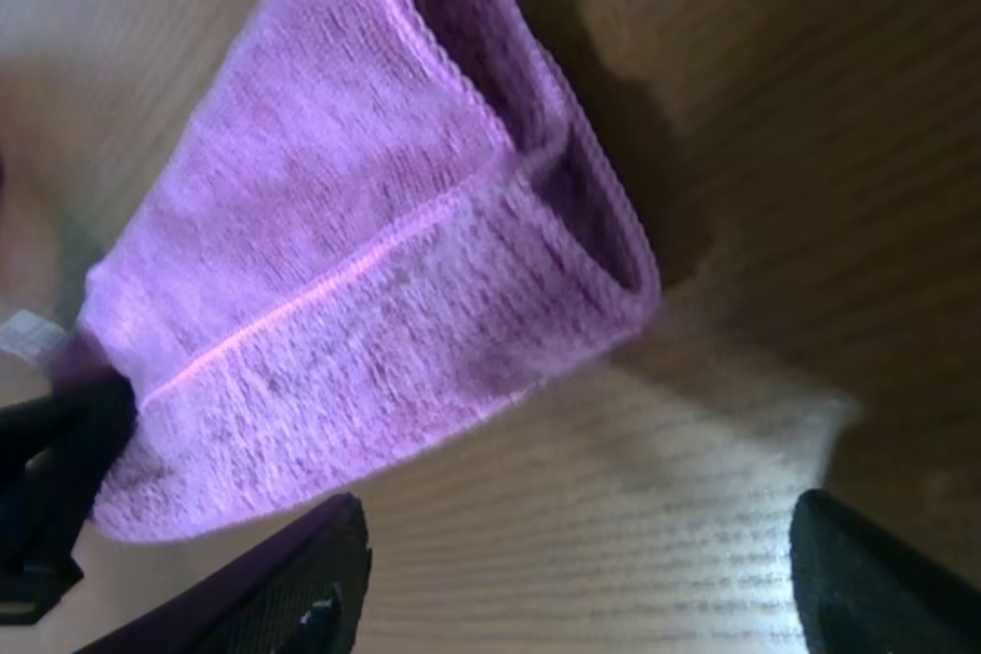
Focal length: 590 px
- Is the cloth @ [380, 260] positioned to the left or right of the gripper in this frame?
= left
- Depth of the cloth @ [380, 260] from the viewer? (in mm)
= 131
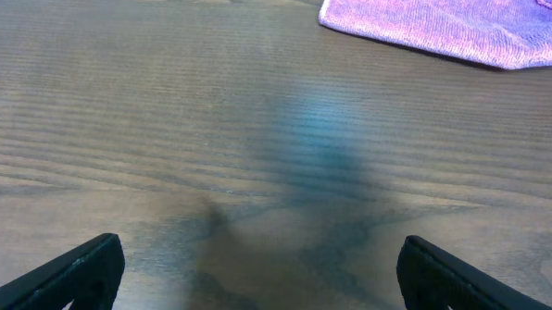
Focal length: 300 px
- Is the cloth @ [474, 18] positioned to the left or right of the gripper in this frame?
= right
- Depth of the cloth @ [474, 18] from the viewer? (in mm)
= 252
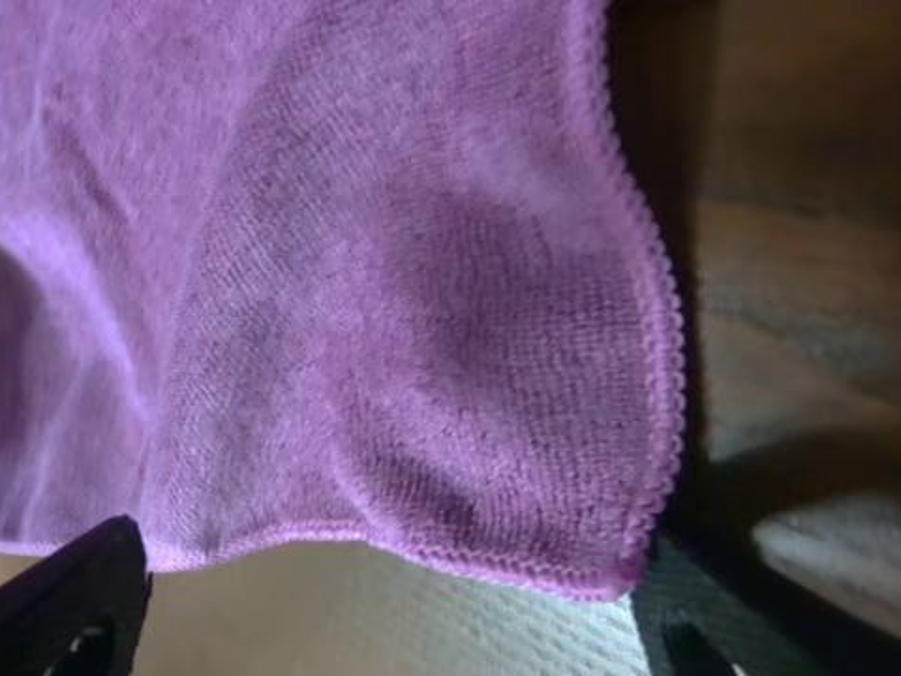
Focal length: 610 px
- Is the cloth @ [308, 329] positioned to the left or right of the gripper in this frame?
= left
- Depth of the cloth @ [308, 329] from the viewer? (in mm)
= 131
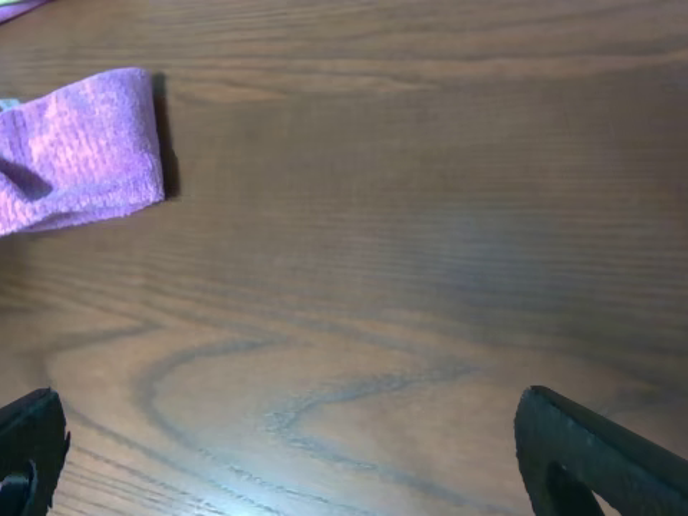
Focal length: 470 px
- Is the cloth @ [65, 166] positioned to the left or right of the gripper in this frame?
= left
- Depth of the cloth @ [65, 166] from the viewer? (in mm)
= 351
